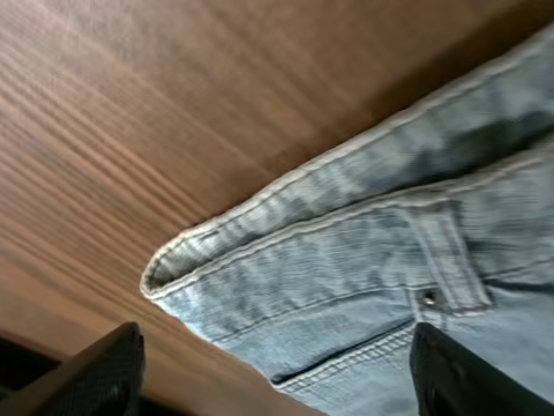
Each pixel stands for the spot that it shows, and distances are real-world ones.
**Question:** Measure the straight-line distance from the spot at column 466, row 58 to the spot at column 394, row 364. Reply in plain English.
**Answer:** Between the spot at column 466, row 58 and the spot at column 394, row 364, the distance is 13.7 cm.

**Question:** Measure how far the spot at column 187, row 320 and the spot at column 308, row 133 are from each other. Reply in plain English.
**Answer:** As the crow flies, the spot at column 187, row 320 to the spot at column 308, row 133 is 8.7 cm.

**Question:** Estimate the distance from the camera to the spot at column 466, row 58. Reply in plain English.
**Answer:** From the look of it, the spot at column 466, row 58 is 8.6 cm from the camera.

**Question:** Say the depth of the spot at column 187, row 320. Reply in plain English.
**Answer:** The spot at column 187, row 320 has a depth from the camera of 14.5 cm.

**Question:** Quick check: how far is the spot at column 58, row 166 from the spot at column 374, row 289? Reply in plain English.
**Answer:** The distance separating the spot at column 58, row 166 and the spot at column 374, row 289 is roughly 12.0 cm.

